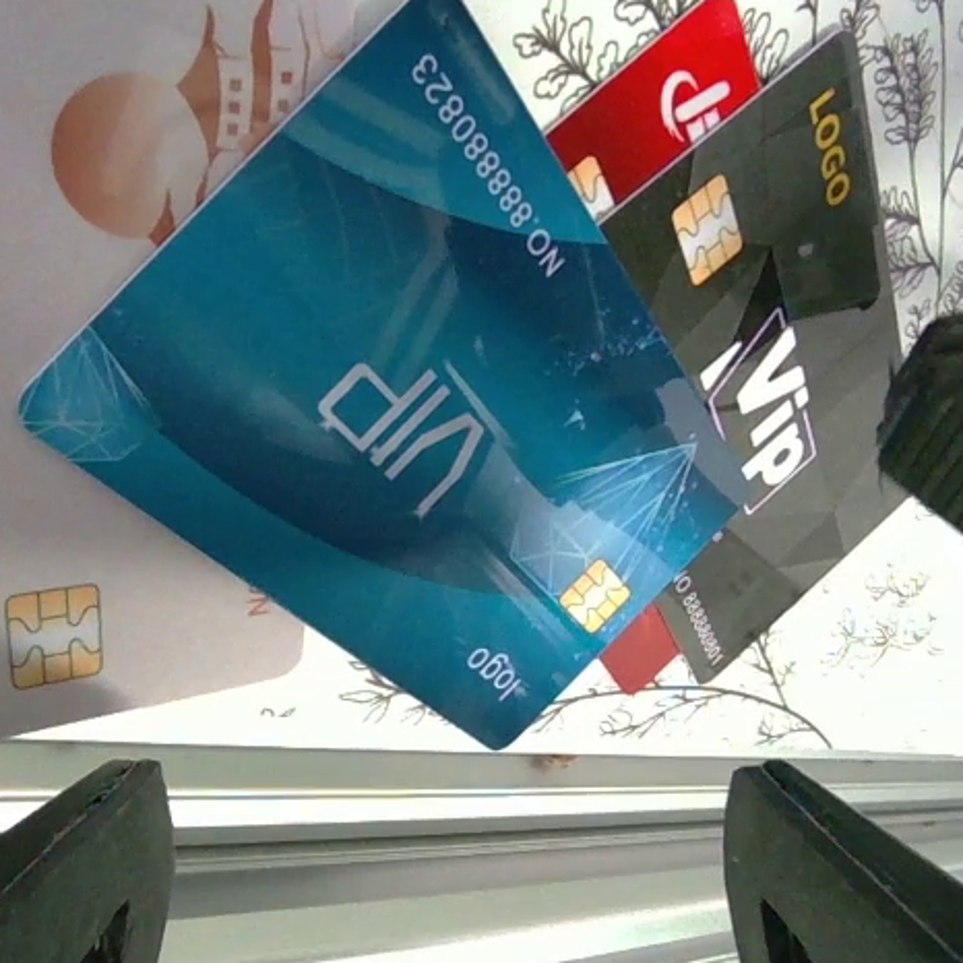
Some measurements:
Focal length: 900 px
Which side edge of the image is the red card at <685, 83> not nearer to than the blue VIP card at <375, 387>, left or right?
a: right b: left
b

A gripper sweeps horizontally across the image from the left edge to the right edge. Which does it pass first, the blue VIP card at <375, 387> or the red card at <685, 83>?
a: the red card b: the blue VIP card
b

